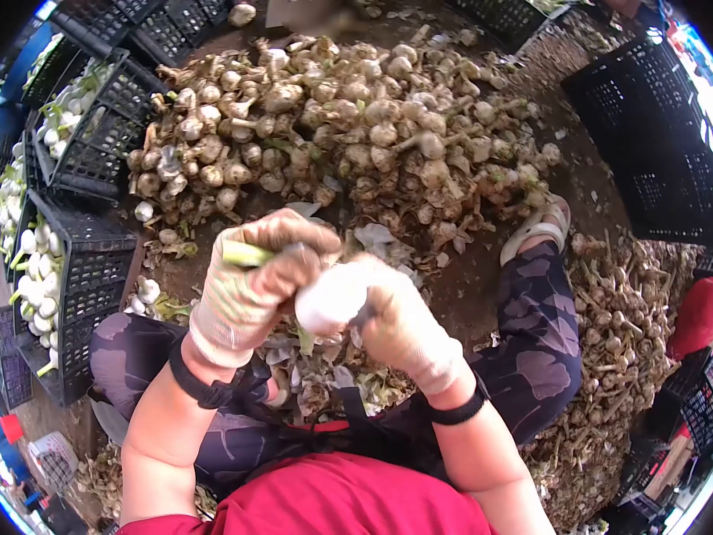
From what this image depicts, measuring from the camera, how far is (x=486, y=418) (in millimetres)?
216

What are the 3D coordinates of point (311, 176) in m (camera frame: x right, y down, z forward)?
(-0.085, -0.175, 0.500)

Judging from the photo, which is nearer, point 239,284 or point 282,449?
point 239,284

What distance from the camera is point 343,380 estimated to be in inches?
20.27

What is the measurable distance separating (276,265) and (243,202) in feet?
1.547

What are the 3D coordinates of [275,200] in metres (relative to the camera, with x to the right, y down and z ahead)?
(-0.178, -0.150, 0.577)

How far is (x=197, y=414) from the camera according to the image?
0.190 metres

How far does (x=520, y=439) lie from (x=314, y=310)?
0.306m

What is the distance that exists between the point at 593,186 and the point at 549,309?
564 millimetres

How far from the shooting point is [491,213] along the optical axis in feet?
1.851

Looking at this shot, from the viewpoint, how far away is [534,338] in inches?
11.69

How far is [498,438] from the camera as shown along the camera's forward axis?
209mm

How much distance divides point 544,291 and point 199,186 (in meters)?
0.681

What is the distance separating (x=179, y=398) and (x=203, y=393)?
0.022m

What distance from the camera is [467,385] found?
0.220 meters

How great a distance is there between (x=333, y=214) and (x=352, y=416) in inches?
15.15

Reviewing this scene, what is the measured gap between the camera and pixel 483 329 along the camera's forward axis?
0.584 meters

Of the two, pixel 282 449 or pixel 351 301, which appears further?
pixel 282 449

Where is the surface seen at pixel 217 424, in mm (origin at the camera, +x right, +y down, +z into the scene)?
(-169, 187, 260)

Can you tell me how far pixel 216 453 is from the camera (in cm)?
25.4
